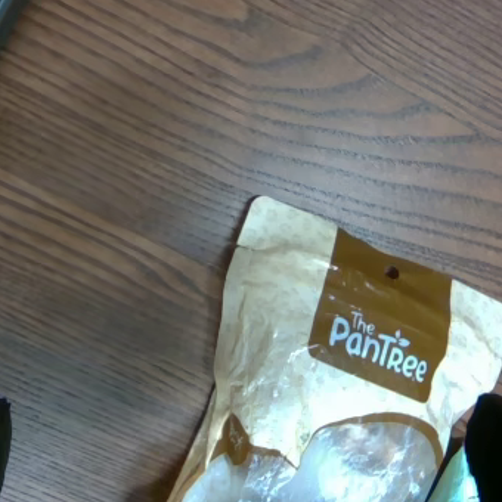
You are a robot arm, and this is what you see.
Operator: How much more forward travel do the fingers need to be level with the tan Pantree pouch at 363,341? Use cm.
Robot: 10.3 cm
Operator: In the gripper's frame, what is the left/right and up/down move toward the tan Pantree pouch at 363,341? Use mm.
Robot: right 60 mm; down 60 mm
